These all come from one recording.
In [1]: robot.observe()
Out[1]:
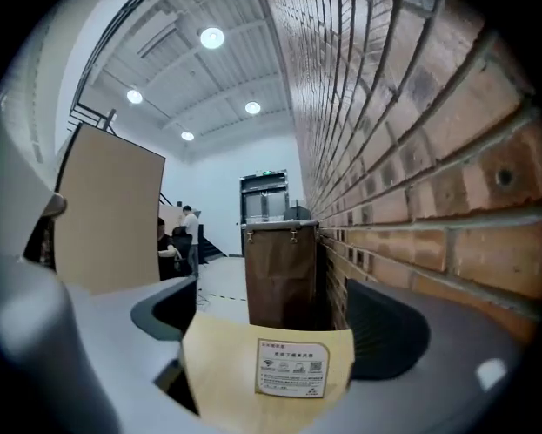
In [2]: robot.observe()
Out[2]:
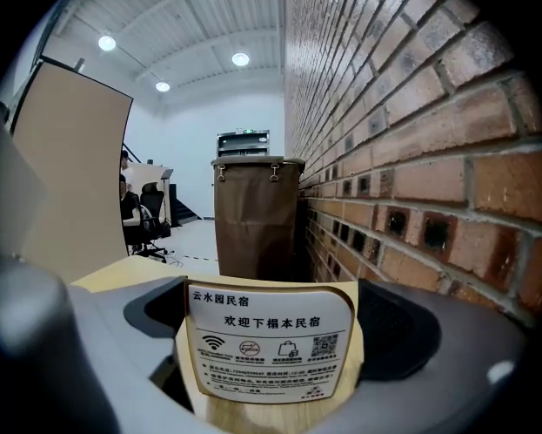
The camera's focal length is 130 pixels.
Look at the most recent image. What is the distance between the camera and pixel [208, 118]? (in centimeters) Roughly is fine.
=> 372 centimetres
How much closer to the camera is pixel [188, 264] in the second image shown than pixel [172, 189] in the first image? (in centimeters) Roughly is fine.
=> 308 centimetres
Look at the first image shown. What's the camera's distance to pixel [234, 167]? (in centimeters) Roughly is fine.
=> 485 centimetres
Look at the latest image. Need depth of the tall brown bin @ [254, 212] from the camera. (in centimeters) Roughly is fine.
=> 51 centimetres
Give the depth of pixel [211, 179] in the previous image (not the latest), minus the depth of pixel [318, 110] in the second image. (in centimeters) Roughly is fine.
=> 452 centimetres
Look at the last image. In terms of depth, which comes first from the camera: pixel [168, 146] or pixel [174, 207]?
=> Pixel [174, 207]
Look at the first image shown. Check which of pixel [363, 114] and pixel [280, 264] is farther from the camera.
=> Pixel [280, 264]
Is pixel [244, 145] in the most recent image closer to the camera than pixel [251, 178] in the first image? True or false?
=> True
